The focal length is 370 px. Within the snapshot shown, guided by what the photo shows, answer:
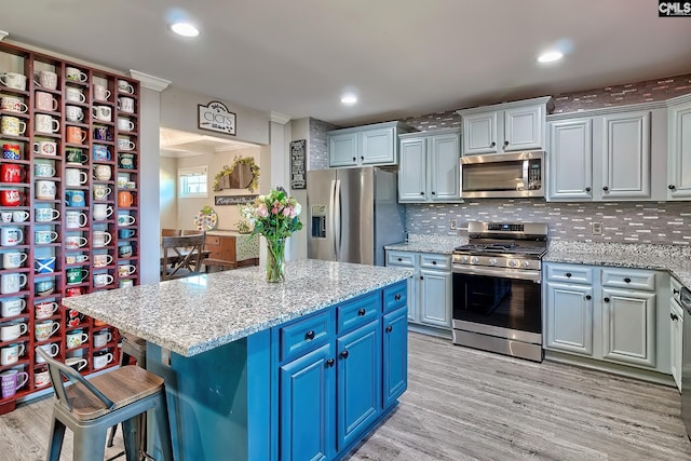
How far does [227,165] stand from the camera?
6.88m

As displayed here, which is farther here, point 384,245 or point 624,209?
point 384,245

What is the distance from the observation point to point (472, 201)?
414cm

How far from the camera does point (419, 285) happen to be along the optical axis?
3934 mm

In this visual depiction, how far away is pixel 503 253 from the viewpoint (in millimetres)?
3371

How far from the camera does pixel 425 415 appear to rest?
239 centimetres

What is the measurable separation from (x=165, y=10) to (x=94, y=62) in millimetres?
1130

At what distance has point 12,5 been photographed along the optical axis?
6.71 feet

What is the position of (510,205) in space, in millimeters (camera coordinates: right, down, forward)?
(1731, -261, 3914)

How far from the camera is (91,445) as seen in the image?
1.27 metres

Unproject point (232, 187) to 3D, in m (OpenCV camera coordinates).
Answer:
(-2.03, -0.78, 6.71)

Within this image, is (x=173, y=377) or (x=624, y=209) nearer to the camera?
(x=173, y=377)

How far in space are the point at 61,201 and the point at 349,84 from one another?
243cm

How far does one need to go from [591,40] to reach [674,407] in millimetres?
2507

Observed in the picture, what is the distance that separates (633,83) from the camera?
130 inches

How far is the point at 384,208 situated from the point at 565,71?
206 centimetres

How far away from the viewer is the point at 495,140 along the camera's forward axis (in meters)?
3.62

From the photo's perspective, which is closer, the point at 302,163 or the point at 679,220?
the point at 679,220

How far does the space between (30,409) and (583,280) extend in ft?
13.6

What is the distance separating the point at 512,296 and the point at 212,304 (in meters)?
2.69

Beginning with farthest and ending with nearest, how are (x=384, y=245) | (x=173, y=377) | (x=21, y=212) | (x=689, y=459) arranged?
(x=384, y=245), (x=21, y=212), (x=689, y=459), (x=173, y=377)

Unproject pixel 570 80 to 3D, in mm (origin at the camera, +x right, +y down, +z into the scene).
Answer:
(1954, -1303, 3232)

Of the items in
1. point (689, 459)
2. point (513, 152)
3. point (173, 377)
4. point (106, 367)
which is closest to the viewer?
point (173, 377)
